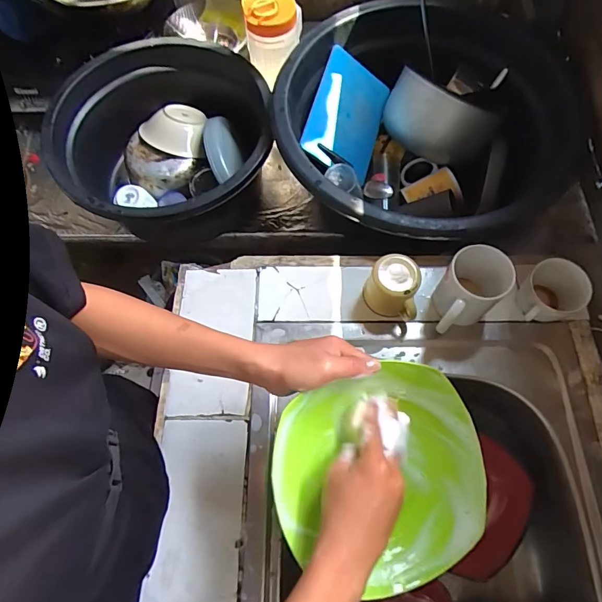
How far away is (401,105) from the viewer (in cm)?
76.3

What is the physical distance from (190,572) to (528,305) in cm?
55.5

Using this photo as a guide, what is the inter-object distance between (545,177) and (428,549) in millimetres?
628

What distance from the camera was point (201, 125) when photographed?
879 millimetres

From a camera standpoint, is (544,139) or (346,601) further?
(544,139)

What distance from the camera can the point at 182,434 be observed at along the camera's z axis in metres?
0.565

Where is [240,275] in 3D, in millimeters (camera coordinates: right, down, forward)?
(-96, -41, 653)

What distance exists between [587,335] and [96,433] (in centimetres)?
64.2

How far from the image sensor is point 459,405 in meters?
0.438

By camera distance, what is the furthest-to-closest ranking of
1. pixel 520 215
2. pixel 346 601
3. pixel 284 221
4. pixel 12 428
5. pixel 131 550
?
pixel 284 221, pixel 520 215, pixel 131 550, pixel 346 601, pixel 12 428

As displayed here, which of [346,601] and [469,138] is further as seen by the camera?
[469,138]

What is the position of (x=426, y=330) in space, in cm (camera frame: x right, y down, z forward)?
(18.6, 4.4, 61.1)

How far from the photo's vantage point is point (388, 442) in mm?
403

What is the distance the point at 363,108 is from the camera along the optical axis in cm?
83.3

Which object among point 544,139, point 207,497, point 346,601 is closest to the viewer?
point 346,601

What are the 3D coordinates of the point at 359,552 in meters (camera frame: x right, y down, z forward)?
(0.047, 0.203, 0.333)

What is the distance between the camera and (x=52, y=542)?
0.273 metres

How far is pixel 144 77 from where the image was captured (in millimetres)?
869

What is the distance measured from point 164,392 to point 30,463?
1.082ft

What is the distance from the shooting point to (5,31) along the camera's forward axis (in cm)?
93.6

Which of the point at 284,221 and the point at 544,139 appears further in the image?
the point at 284,221

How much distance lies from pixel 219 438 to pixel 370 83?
723 millimetres

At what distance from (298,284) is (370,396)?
0.250 metres
